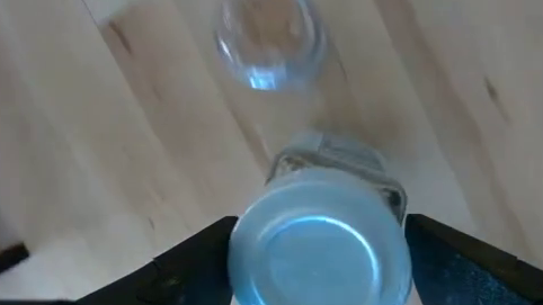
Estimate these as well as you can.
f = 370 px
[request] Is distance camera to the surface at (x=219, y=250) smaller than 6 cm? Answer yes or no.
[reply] no
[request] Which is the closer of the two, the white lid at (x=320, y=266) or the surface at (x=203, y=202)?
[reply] The white lid at (x=320, y=266) is closer to the camera.
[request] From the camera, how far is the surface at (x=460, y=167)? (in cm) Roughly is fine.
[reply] That's 17 cm.
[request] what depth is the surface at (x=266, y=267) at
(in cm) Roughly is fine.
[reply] Close to 9 cm.
